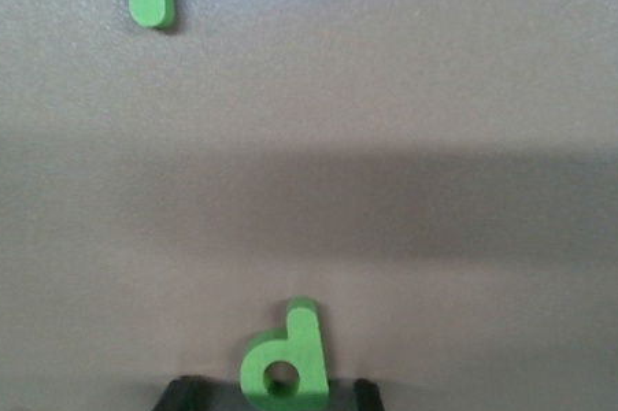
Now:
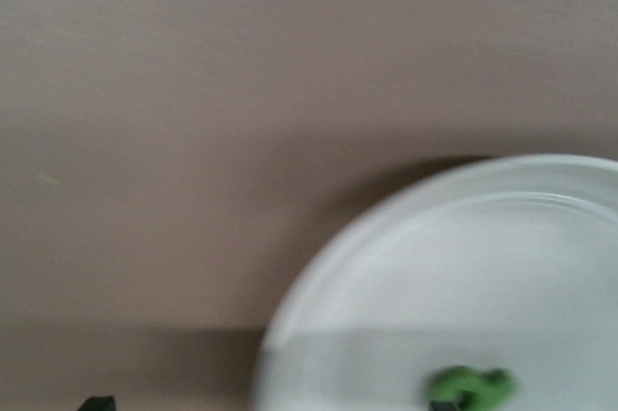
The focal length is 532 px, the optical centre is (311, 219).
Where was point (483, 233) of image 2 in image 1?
out of view
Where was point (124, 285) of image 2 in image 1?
[614, 21]
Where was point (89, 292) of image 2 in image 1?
[558, 32]
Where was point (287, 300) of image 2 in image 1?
out of view
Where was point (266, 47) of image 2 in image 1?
out of view
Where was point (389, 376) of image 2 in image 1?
out of view
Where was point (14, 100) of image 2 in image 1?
out of view
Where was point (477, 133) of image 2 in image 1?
out of view
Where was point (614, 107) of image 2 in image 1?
out of view
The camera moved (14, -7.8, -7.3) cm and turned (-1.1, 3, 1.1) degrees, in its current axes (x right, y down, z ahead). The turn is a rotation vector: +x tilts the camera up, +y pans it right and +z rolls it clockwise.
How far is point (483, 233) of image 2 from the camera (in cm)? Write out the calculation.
Match in image 1: out of view, so can't triangulate
Depth ≈ 19.9 cm
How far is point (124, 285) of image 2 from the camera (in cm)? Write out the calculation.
Match in image 1: (614, 21)
Lens distortion: small
With the camera's turn undone = (614, 21) rotated by (1.1, -3, -1.1) degrees = (576, 10)
Disparity in x = 576 − 124 = 452 px
Pixels from centre = 576 − 311 = 265 px
Depth = (focal length × move right − pixels from centre × move ahead) / disparity = (532 × 14 − 265 × (-7.3)) / 452 = (7448 − (-1934.5)) / 452 = 9382.5 / 452 = 20.8 cm
